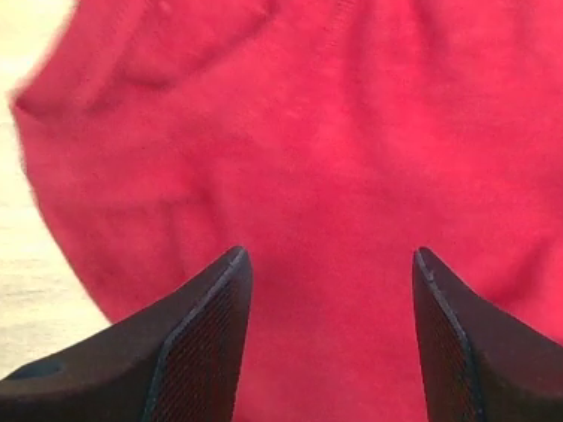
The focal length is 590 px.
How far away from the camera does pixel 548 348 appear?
0.081m

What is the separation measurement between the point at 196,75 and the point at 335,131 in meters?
0.056

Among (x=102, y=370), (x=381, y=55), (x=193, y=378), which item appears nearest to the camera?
(x=102, y=370)

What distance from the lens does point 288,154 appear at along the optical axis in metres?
0.223

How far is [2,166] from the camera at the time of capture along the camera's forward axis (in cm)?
23.3

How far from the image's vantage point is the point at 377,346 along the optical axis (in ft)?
0.745

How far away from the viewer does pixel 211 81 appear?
21.9 cm

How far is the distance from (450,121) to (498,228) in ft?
0.154

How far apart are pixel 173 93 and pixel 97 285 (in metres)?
0.078

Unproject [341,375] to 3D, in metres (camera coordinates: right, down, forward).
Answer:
(0.023, 0.063, 0.227)

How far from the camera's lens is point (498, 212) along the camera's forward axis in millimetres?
225

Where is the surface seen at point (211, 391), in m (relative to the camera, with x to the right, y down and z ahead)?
(-0.012, 0.033, 0.110)

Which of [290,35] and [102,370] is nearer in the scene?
[102,370]

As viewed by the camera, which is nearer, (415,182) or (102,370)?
(102,370)

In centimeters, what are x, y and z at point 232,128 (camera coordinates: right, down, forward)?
(-1.8, -3.1, 22.1)

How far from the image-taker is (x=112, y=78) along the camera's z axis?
0.220 metres

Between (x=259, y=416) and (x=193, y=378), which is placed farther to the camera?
(x=259, y=416)

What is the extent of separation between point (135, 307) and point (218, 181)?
0.057 metres

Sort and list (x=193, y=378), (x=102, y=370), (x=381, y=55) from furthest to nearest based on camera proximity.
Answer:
(x=381, y=55) → (x=193, y=378) → (x=102, y=370)

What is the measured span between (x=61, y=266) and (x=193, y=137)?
71 mm

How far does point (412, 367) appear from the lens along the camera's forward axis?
228 mm

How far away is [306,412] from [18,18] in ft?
0.609

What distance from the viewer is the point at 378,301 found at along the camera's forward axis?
0.227m
